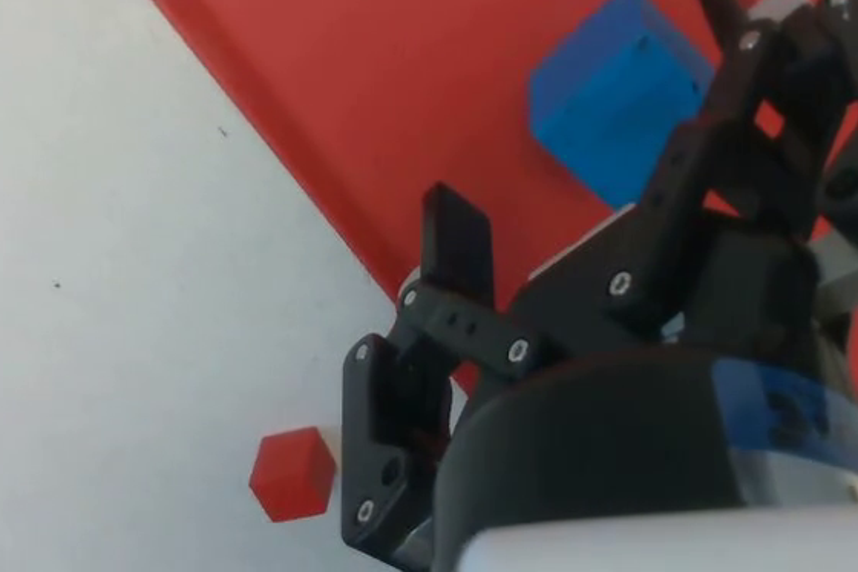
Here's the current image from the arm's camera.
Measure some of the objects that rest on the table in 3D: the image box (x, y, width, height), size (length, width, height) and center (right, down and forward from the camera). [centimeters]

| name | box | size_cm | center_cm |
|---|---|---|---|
| red cube | [250, 426, 86, 97] | [3.1, 2.9, 3.0] | [-6.3, 8.7, 45.4] |

